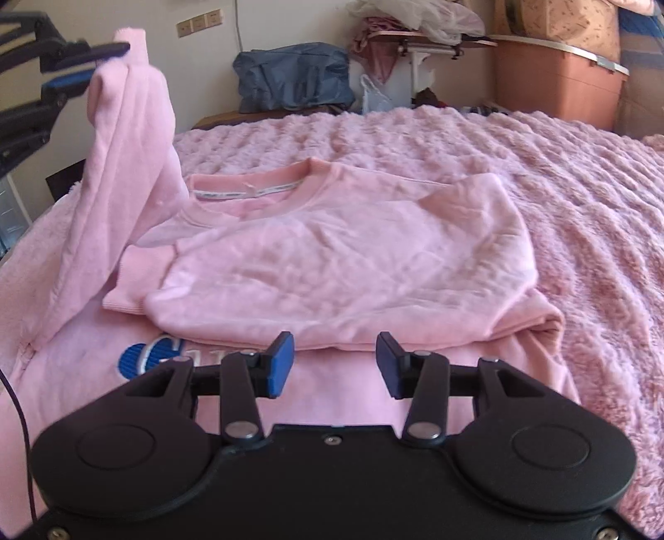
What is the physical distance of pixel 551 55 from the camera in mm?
685

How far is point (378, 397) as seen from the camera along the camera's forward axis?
17.6 centimetres

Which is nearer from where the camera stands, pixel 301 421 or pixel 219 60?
pixel 301 421

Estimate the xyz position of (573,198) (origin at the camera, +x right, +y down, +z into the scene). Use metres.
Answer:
(0.322, -0.094, 0.313)

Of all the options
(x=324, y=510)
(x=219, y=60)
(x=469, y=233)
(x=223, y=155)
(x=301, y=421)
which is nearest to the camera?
(x=324, y=510)

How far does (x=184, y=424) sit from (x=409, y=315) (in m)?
0.163

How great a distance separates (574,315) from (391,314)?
0.161 meters

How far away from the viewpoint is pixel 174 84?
131.2 centimetres

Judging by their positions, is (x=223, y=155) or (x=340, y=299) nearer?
(x=340, y=299)

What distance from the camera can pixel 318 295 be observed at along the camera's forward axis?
231 millimetres

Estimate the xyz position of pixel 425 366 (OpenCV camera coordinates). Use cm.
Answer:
(2.7, 2.8, 8.4)

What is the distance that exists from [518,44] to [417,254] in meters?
1.261

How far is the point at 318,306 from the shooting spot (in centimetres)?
22.4

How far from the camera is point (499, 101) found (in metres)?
1.175

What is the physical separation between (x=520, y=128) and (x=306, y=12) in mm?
1211

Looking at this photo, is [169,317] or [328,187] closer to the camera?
[169,317]

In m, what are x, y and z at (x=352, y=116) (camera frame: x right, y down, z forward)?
(0.044, -0.360, 0.671)

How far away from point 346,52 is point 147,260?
126.7 cm

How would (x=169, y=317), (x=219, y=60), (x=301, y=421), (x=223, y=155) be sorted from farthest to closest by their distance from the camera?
(x=219, y=60) → (x=223, y=155) → (x=169, y=317) → (x=301, y=421)

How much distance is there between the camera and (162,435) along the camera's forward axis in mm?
49

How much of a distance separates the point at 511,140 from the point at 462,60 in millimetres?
1093

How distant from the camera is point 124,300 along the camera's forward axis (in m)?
0.222

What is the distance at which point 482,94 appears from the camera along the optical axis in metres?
1.271
